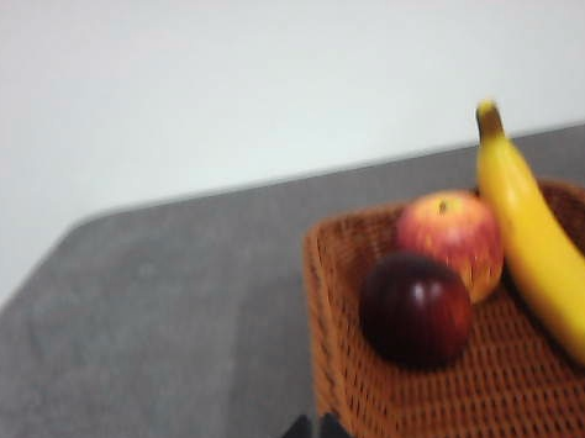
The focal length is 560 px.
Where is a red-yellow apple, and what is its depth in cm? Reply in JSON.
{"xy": [448, 227], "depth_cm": 33.9}
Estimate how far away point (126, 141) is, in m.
0.67
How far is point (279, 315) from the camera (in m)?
0.42
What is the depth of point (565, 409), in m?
0.28
